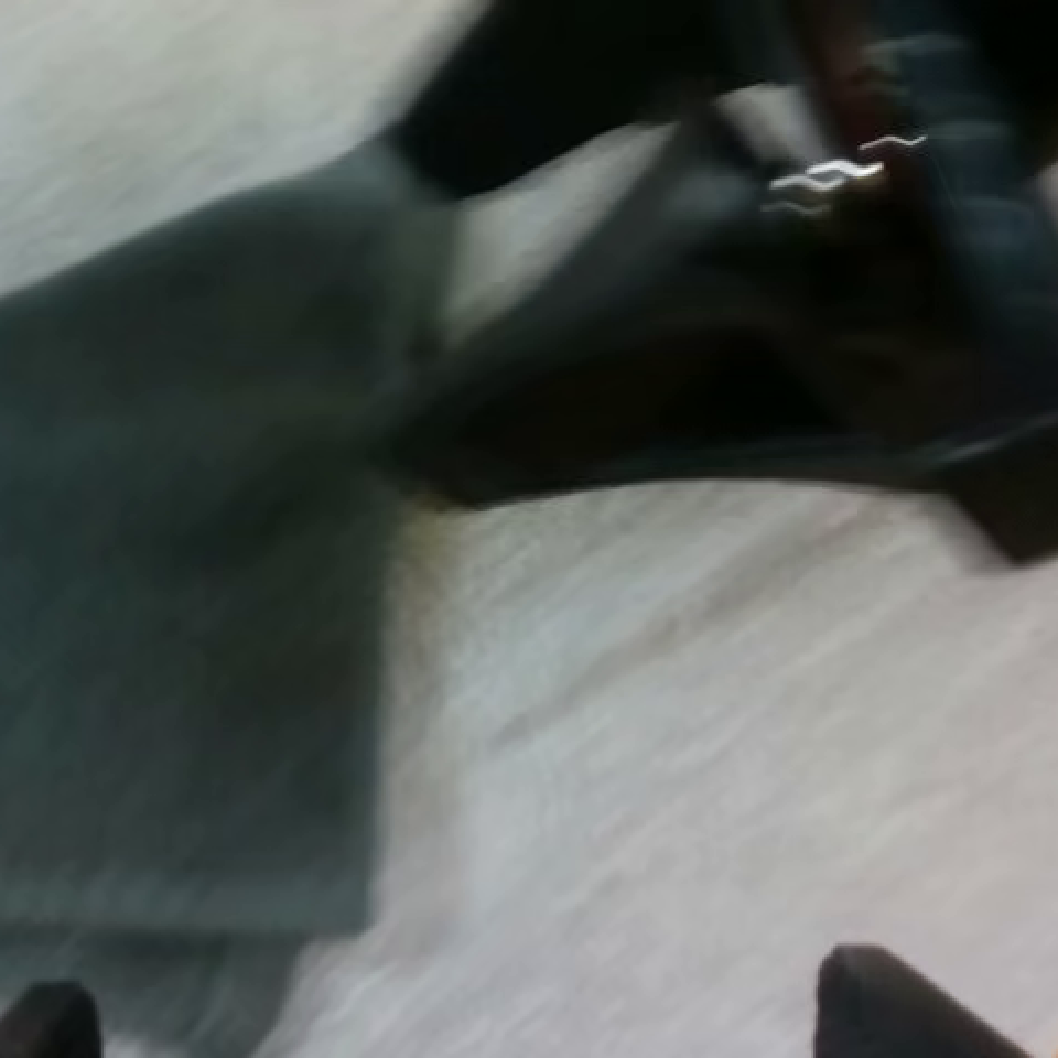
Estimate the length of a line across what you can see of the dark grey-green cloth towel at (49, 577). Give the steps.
Actual size ≈ 17.0 cm
Edge pixels: (44, 936), (55, 279)
Size in the image = √((55 - 44)² + (936 - 279)²) = 657 px
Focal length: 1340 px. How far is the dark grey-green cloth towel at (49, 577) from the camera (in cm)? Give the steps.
Depth = focal length × actual size / size in the image = 1340 × 17.0 / 657 = 34.7 cm
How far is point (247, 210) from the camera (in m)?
0.38
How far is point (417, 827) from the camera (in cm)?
33.0
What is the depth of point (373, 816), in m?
0.33
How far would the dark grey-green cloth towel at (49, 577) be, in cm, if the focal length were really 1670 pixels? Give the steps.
Depth = focal length × actual size / size in the image = 1670 × 17.0 / 657 = 43.2 cm
